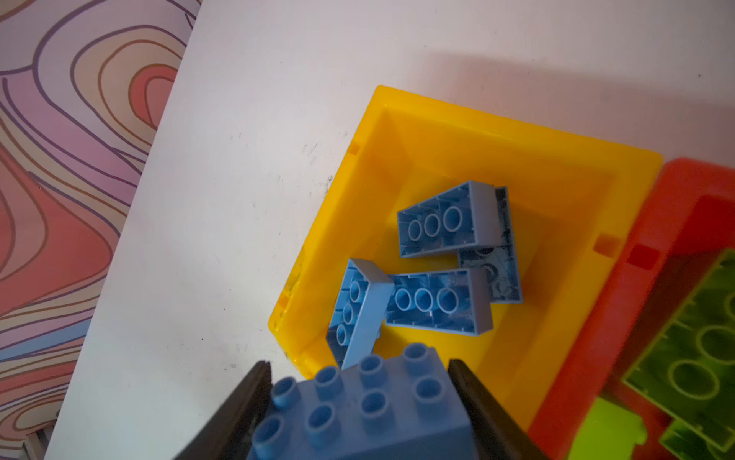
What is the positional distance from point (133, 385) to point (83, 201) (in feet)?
0.849

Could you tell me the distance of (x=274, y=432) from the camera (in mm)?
75

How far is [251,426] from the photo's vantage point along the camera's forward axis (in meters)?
0.076

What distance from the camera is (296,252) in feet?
0.796

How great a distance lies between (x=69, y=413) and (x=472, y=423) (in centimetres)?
56.5

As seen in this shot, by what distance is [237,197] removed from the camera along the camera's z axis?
286mm

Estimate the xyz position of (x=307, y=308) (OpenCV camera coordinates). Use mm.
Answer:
(-28, 45, 158)

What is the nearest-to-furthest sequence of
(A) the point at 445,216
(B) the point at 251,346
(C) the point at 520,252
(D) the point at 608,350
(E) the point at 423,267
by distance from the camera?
(D) the point at 608,350
(A) the point at 445,216
(C) the point at 520,252
(E) the point at 423,267
(B) the point at 251,346

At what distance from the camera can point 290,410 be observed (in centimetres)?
7.7

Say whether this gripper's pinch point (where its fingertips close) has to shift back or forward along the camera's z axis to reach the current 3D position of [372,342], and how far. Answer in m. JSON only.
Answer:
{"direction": "forward", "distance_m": 0.077}

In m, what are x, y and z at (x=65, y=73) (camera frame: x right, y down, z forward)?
(-0.363, -0.184, 0.325)

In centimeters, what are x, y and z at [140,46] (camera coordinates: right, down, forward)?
(-31.0, -24.9, 37.5)

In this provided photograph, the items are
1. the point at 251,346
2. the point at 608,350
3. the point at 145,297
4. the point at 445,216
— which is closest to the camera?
the point at 608,350

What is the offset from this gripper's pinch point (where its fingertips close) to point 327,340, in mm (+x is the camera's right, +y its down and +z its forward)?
(-17, 23, 88)

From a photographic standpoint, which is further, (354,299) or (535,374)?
(354,299)

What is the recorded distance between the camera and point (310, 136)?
0.255m

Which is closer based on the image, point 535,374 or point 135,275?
point 535,374

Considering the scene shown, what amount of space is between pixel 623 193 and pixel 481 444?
0.095 m

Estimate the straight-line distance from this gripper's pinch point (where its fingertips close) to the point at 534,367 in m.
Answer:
0.069

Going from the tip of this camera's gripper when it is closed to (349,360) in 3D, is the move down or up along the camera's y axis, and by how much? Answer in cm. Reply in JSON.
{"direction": "down", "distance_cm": 2.8}

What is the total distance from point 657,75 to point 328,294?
234 mm

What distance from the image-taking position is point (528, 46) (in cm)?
18.4

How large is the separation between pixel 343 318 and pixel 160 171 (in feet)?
1.103

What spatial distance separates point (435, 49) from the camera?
214mm

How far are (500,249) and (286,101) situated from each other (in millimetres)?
245

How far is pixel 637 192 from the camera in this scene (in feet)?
0.299

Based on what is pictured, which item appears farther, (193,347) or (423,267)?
(193,347)
